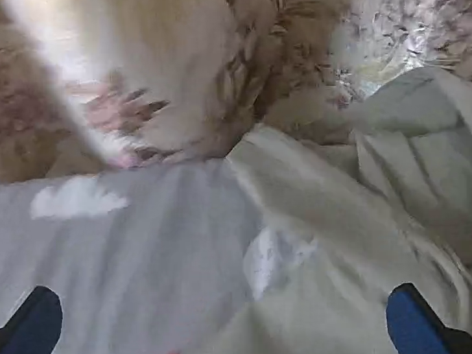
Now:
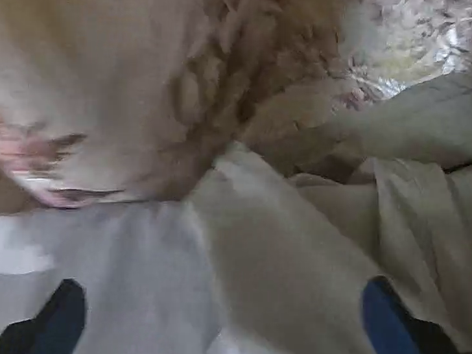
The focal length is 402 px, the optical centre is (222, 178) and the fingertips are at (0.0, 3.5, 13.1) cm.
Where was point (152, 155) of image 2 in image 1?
[204, 125]
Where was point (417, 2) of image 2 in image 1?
[383, 21]
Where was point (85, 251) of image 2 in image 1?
[154, 191]
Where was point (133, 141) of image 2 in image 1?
[194, 112]
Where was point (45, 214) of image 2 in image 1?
[115, 173]
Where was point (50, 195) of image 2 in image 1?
[126, 155]
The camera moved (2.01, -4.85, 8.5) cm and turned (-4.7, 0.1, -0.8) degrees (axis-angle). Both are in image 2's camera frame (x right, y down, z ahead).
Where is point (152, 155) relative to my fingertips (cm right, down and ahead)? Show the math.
In image 1: (204, 125)
Lens distortion: small
Without the rotation = (204, 125) rotated by (4.7, -0.1, 0.8) degrees = (204, 91)
Disparity in y = 91 − 155 = -64 px
Pixels from centre = 91 − 178 = -87 px
Depth = (focal length × move down − pixels from centre × move ahead) / disparity = (402 × (-4.85) − (-87) × 8.5) / (-64) = (-1949.7 − (-739.5)) / (-64) = -1210.2 / (-64) = 18.9 cm
Right of the camera = (x − centre x) × depth / focal length = (152 − 222) × 18.9 / 402 = -3.3 cm
Down from the camera = (y − centre y) × depth / focal length = (155 − 178) × 18.9 / 402 = -1.1 cm
Offset = (right, down, depth) − fingertips = (-3.3, -1.1, 18.9) − (0.0, 3.5, 13.1) = (-3.3, -4.6, 5.8) cm
Would closing now pinch that exact spot? no
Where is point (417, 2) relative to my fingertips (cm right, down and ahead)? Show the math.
In image 1: (383, 21)
Lens distortion: too large to triangulate
Estimated depth ≈ 19.3 cm
Right of the camera ≈ 11.1 cm
Down from the camera ≈ -10.1 cm
Offset = (right, down, depth) − fingertips = (11.1, -10.1, 19.3) − (0.0, 3.5, 13.1) = (11.1, -13.6, 6.2) cm
Would closing now pinch that exact spot? no
